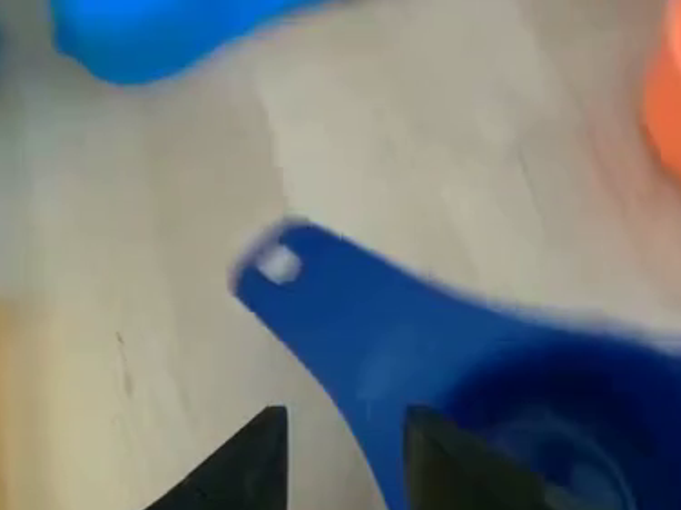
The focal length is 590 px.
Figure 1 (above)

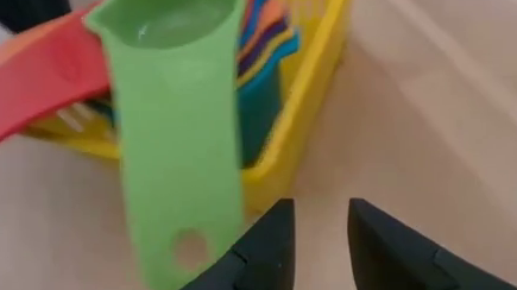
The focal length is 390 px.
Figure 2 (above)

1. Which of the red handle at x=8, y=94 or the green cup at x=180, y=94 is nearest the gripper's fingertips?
green cup
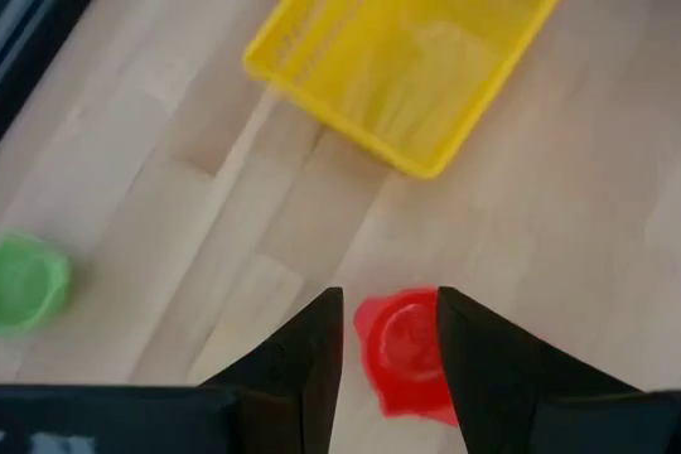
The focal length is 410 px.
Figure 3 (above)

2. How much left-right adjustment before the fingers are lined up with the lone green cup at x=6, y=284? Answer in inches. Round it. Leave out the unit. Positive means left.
8
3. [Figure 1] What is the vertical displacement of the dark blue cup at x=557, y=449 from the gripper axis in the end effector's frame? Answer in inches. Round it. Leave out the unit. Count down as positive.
1
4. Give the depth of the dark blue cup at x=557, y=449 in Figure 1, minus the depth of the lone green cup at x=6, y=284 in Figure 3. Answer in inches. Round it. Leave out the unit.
-3
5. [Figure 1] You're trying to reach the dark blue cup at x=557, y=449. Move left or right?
right
